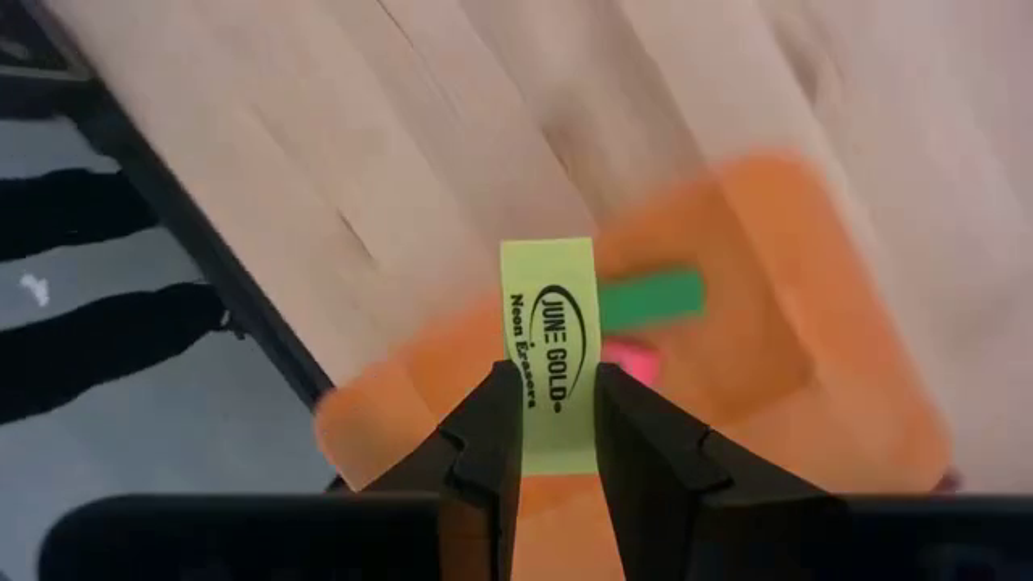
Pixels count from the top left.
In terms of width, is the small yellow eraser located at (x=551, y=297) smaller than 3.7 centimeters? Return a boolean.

True

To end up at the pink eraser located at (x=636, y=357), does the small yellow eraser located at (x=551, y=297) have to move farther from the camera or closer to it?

farther

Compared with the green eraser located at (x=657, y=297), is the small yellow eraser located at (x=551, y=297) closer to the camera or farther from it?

closer

